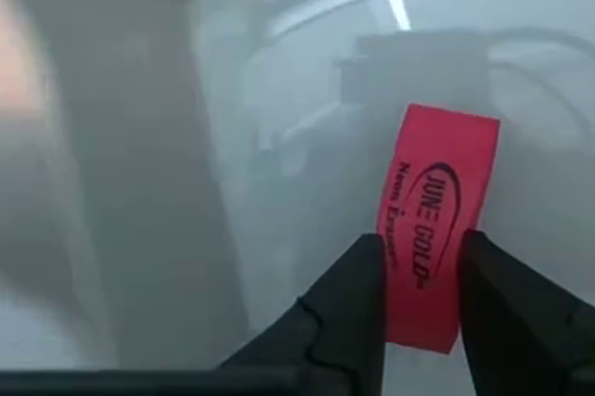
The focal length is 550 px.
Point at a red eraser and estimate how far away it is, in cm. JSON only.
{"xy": [431, 224], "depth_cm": 10.5}
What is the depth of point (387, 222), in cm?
10.6
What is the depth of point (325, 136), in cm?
13.3
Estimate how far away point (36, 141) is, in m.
0.142
